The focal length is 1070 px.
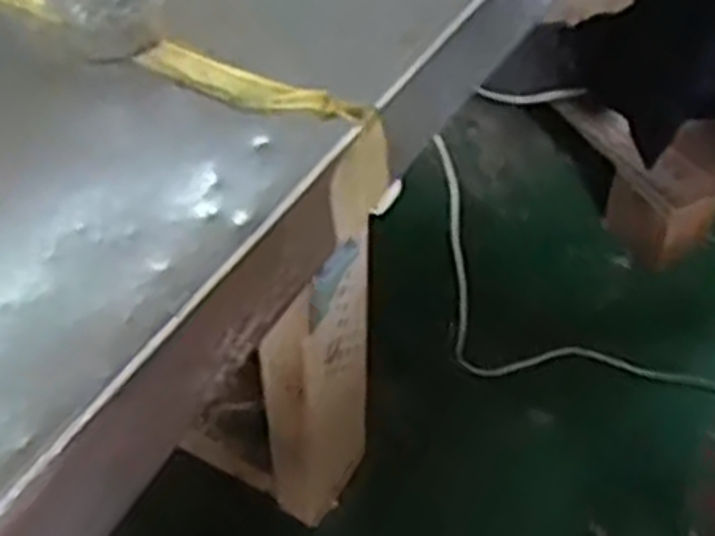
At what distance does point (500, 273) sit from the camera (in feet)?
4.248

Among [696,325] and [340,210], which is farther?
[696,325]

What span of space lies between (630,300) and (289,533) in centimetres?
48.6

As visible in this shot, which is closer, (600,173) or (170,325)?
(170,325)

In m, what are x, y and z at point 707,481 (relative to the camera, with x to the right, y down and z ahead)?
(0.236, 0.144, 0.714)

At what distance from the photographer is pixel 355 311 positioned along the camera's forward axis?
0.887 m

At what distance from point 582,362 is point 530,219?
195 millimetres

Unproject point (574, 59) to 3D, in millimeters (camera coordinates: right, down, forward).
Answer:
(257, -247, 1249)

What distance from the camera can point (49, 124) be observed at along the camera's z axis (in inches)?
18.38

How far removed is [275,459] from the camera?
0.993m

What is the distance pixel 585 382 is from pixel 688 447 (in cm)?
12.8

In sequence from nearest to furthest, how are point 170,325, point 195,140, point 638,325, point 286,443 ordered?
point 170,325 → point 195,140 → point 286,443 → point 638,325

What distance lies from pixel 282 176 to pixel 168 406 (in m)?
0.104

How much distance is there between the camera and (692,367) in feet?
4.074

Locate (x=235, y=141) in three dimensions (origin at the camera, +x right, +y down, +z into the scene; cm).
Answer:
(-5.2, -5.4, 45.8)

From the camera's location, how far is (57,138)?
1.514 feet

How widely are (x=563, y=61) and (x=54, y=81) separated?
2.876 feet

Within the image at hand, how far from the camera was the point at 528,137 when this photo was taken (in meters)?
1.423

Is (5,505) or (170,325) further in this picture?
(170,325)

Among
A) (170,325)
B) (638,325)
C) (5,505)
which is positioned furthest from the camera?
(638,325)

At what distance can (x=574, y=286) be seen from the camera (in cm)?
127.3

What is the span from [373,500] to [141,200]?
0.710 meters

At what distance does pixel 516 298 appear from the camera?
4.235 feet
